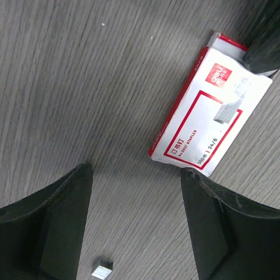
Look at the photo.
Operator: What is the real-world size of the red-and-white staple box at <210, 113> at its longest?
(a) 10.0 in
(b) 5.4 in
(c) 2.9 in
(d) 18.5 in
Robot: c
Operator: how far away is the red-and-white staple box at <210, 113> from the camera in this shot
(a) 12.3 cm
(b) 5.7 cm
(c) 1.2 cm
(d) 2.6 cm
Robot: a
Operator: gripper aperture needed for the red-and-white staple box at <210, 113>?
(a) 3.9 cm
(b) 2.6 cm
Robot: a
